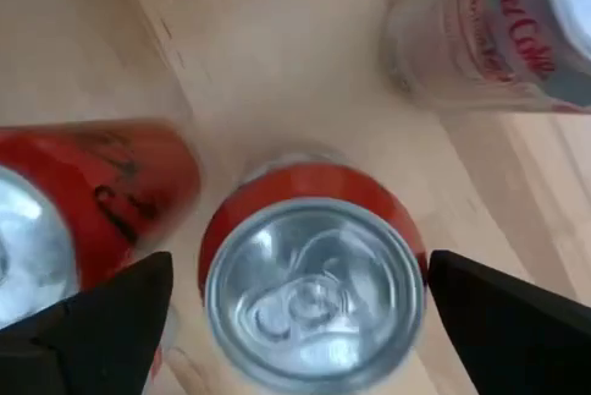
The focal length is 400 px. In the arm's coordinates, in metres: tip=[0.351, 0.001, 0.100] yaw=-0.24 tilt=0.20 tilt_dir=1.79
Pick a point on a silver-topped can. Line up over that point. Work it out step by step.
Silver-topped can: at (313, 263)
Going straight down, the gripper lands at: (304, 264)
Error right in the picture ≈ 0.002 m
Error up in the picture ≈ 0.003 m
Picture right, in the arm's axes = (cos(yaw), sin(yaw)) = (cos(-0.24), sin(-0.24)) = (0.971, -0.238)
Picture up, in the arm's axes = (-sin(yaw), cos(yaw)) = (0.238, 0.971)
Move = error right × picture right + error up × picture up = 0.002 × (0.971, -0.238) + 0.003 × (0.238, 0.971) = (0.003, 0.002) m
New position = tip + move = (0.351, 0.001) + (0.003, 0.002) = (0.354, 0.003) m
Length of the move = √(0.003² + 0.002²) = 0.004 m
Lined up to begin with (within 0.02 m)? 0.004 < 0.02, so yes
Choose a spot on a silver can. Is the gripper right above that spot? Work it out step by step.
Silver can: at (511, 42)
Going straight down, the gripper lands at: (304, 264)
Error right in the picture ≈ 0.051 m
Error up in the picture ≈ 0.058 m
Picture right, in the arm's axes = (cos(yaw), sin(yaw)) = (cos(-0.24), sin(-0.24)) = (0.971, -0.238)
Picture up, in the arm's axes = (-sin(yaw), cos(yaw)) = (0.238, 0.971)
Move = error right × picture right + error up × picture up = 0.051 × (0.971, -0.238) + 0.058 × (0.238, 0.971) = (0.063, 0.044) m
New position = tip + move = (0.351, 0.001) + (0.063, 0.044) = (0.414, 0.045) m
Length of the move = √(0.063² + 0.044²) = 0.077 m
Lined up (within 0.02 m)? 0.077 ≥ 0.02, so no
